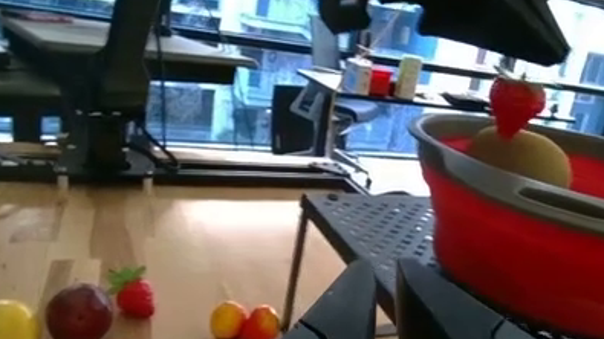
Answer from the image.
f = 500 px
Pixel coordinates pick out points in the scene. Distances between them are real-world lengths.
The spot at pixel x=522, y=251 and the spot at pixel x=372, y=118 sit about one hundred twenty-eight inches from each other.
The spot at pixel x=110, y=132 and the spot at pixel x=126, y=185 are three inches apart.
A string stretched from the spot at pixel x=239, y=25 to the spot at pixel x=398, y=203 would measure one hundred twenty-nine inches.
